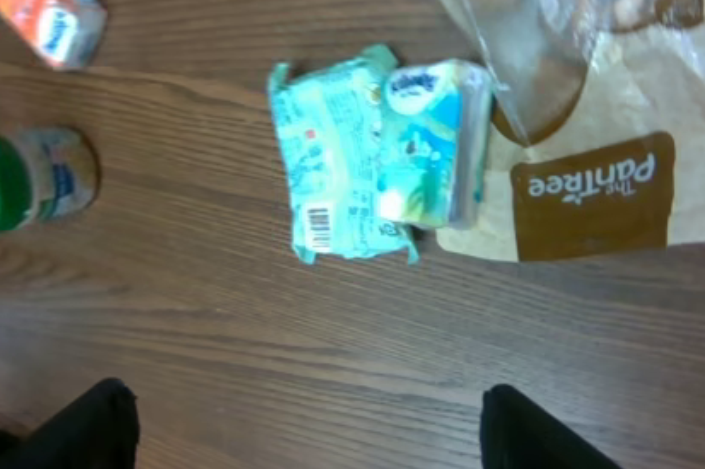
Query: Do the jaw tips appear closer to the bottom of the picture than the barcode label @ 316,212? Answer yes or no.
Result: yes
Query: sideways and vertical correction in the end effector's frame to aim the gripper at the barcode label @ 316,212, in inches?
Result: left 0.2 inches, down 2.6 inches
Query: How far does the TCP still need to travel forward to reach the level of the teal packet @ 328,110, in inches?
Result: 8.5 inches
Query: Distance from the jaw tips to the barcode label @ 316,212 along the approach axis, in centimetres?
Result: 22.1 centimetres
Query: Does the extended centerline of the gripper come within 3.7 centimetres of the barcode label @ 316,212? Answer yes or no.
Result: no
